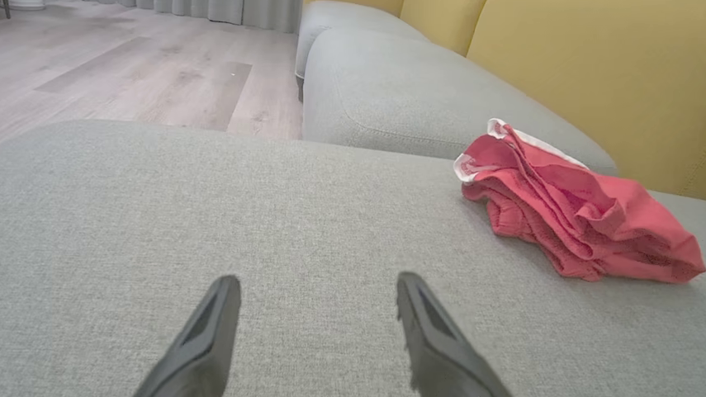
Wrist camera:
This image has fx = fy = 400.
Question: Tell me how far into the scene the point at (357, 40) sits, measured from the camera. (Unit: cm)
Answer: 134.2 centimeters

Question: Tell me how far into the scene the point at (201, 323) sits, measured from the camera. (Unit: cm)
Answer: 8.3 centimeters

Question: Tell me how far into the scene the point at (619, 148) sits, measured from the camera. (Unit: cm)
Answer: 88.7 centimeters

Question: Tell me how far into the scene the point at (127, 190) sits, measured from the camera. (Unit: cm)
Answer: 30.6 centimeters

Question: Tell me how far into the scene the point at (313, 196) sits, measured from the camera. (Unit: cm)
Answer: 34.6 centimeters

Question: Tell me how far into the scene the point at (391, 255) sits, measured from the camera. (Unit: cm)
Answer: 29.0 centimeters

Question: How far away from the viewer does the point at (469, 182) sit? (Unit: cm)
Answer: 37.2 centimeters

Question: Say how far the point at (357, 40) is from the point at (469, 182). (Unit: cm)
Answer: 108.6 centimeters

